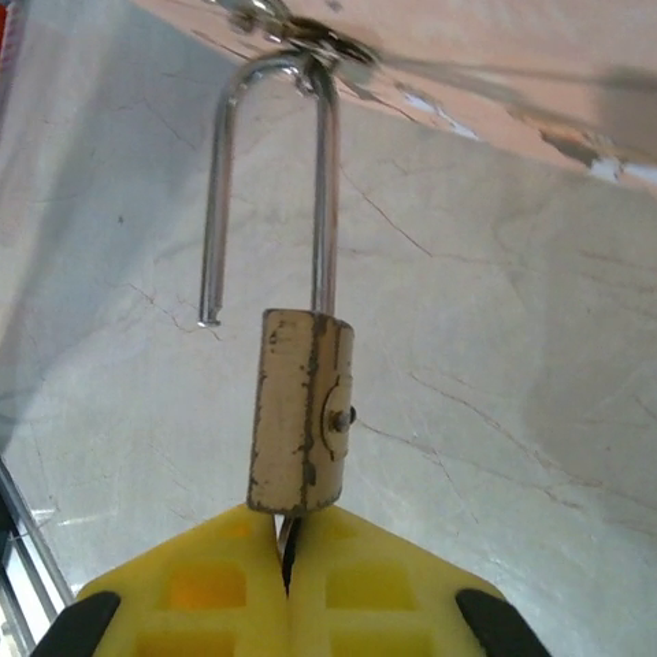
how much do i slide the jaws over and up or down so they're lined up on the key at x=285, y=531
0.0 centimetres to the left, 1.1 centimetres up.
